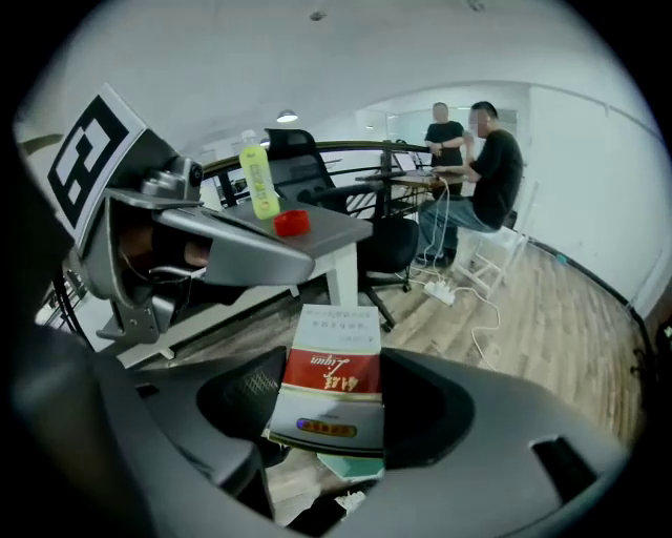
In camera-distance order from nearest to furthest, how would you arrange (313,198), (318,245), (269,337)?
(318,245)
(313,198)
(269,337)

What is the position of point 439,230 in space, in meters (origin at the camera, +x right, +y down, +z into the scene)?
(0.756, -0.284, 1.017)

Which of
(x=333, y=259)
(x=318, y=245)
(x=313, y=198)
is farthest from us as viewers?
(x=313, y=198)

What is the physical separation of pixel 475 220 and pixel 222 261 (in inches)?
48.14

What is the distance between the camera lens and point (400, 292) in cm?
106.3

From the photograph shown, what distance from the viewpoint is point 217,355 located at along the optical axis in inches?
31.73

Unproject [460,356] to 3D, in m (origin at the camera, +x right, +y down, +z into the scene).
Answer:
(0.646, 0.450, 0.634)

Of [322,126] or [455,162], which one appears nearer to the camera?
[455,162]

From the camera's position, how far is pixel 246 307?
1.031m

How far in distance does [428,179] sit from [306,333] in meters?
1.047

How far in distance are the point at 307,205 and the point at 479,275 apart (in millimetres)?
1332

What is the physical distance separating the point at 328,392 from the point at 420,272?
1.317m

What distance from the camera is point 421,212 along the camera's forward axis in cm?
106.9

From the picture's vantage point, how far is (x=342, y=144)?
0.942 m

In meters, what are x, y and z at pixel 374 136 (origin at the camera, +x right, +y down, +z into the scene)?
(0.975, -3.347, 3.226)

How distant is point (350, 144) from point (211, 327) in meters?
1.666

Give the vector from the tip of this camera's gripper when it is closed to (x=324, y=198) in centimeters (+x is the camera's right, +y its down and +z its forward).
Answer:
(-2.5, -27.5, 36.0)

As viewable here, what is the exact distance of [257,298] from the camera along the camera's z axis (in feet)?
3.601

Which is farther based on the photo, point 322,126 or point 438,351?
point 322,126

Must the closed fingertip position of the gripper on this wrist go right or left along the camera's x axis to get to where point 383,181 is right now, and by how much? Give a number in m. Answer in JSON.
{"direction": "right", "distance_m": 0.281}

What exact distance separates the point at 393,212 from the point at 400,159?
2.027 ft

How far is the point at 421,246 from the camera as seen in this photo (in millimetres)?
1219

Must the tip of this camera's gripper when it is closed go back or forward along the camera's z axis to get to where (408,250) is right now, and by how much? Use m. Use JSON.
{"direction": "forward", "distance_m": 0.508}

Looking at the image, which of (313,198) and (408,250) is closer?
(313,198)

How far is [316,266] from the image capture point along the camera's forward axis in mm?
265

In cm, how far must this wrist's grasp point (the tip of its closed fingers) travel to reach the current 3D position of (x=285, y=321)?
99.1

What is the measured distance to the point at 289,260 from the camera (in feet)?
0.316
